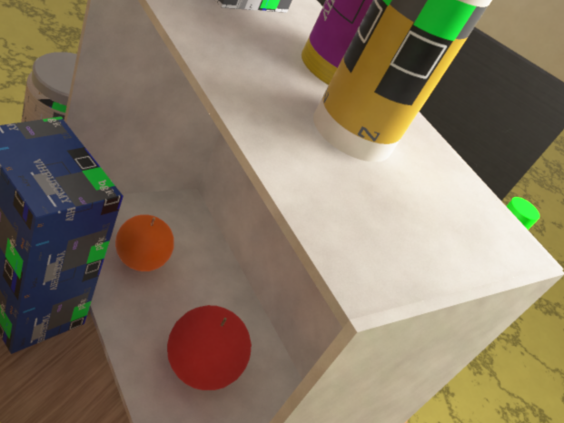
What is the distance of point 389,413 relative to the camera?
43.7 cm

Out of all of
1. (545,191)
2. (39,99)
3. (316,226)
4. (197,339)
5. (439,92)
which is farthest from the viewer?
(545,191)

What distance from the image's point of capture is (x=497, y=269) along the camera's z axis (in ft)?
1.14

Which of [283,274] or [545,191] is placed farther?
[545,191]

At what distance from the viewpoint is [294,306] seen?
0.61 meters

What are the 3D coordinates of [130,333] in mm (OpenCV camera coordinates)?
(-145, 116, 566)

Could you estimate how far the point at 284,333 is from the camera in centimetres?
62.5

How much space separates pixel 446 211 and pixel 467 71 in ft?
2.37

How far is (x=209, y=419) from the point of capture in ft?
1.75

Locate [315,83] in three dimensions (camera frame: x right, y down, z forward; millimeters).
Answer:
(24, -92, 427)

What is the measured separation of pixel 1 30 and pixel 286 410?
194.8 cm

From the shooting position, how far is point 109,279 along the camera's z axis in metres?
0.60

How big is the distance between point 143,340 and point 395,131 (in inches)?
13.11

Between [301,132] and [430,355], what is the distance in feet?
0.53

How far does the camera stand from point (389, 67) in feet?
1.10

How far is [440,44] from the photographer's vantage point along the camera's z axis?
1.064ft

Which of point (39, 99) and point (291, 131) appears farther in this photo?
point (39, 99)
